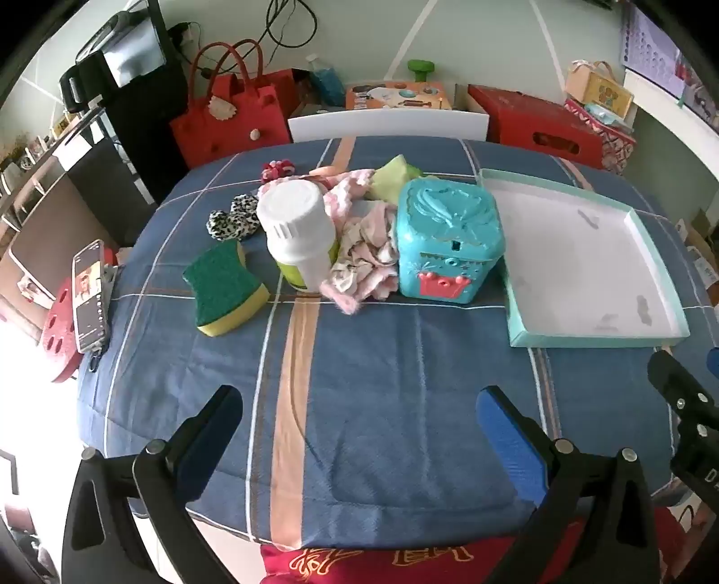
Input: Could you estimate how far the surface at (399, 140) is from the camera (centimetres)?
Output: approx. 42.6 centimetres
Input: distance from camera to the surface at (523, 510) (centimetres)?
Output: approx. 14.2 centimetres
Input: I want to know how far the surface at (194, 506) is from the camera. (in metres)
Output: approx. 0.163 metres
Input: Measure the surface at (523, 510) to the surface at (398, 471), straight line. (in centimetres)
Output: approx. 11.0 centimetres
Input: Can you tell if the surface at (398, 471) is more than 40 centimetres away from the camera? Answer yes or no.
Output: no
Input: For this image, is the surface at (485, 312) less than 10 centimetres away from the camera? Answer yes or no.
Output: no
